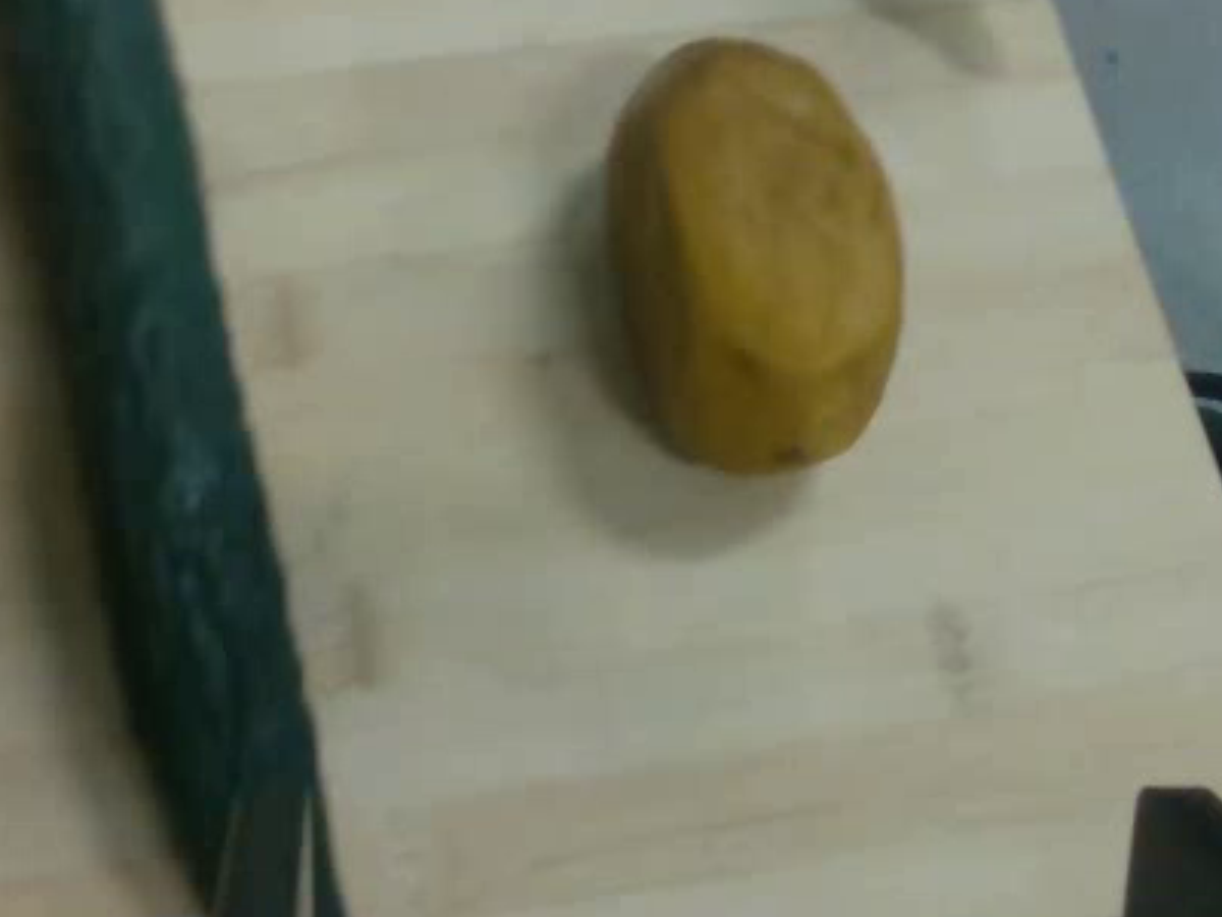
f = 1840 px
(1) How far does the potato extend at its longest?
Solution: I make the potato about 9.0 cm.
(2) How much is the width of the potato?
Solution: Looks like 6.2 cm.
(3) Tell me how far into the scene the cucumber sits, measured from the camera.
Solution: It's 35.3 cm away.
(4) how far is it the cucumber at pixel (139, 386) to the potato at pixel (756, 255)
Solution: The distance is about 12.3 cm.
